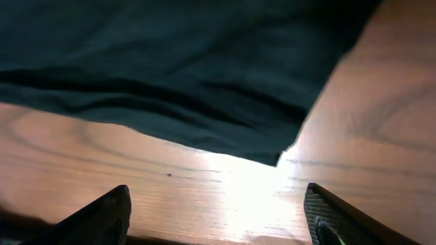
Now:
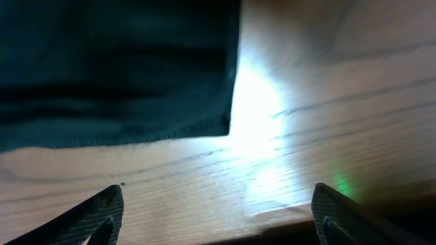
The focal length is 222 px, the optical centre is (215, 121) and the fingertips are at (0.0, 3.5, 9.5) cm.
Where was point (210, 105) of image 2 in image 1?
[276, 144]
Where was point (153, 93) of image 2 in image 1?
[243, 123]
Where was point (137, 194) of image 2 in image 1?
[175, 187]
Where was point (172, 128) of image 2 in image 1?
[240, 149]
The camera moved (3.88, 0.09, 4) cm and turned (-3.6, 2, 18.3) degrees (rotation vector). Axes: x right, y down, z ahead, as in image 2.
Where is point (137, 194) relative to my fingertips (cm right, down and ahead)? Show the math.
Match in image 1: (175, 187)
Lens distortion: small
Without the rotation = (175, 187) rotated by (3.6, -2, -18.3) degrees = (188, 183)
Parallax in x = 188 - 137 = 51 px
Pixels from centre = 188 - 215 = -27 px
Depth = (focal length * move right - pixels from centre * move ahead) / parallax = (222 * 3.88 - (-27) * 4) / 51 = (861.36 - (-108)) / 51 = 969.36 / 51 = 19.0 cm
Right of the camera = (x - centre x) * depth / focal length = (137 - 215) * 19.0 / 222 = -6.7 cm
Down from the camera = (y - centre y) * depth / focal length = (194 - 121) * 19.0 / 222 = 6.2 cm
From the fingertips = (right, down, depth) - fingertips = (-6.7, 6.2, 19.0) - (0.0, 3.5, 9.5) = (-6.7, 2.7, 9.5) cm
Between the fingers? no
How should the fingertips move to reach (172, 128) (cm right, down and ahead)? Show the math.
Match in image 1: (240, 149)
Lens distortion: small
Without the rotation = (240, 149) rotated by (3.6, -2, -18.3) degrees = (237, 127)
Parallax in x = 237 - 172 = 65 px
Pixels from centre = 237 - 215 = 22 px
Depth = (focal length * move right - pixels from centre * move ahead) / parallax = (222 * 3.88 - 22 * 4) / 65 = (861.36 - 88) / 65 = 773.36 / 65 = 11.9 cm
Right of the camera = (x - centre x) * depth / focal length = (172 - 215) * 11.9 / 222 = -2.3 cm
Down from the camera = (y - centre y) * depth / focal length = (128 - 121) * 11.9 / 222 = 0.4 cm
From the fingertips = (right, down, depth) - fingertips = (-2.3, 0.4, 11.9) - (0.0, 3.5, 9.5) = (-2.3, -3.1, 2.4) cm
Between the fingers? no
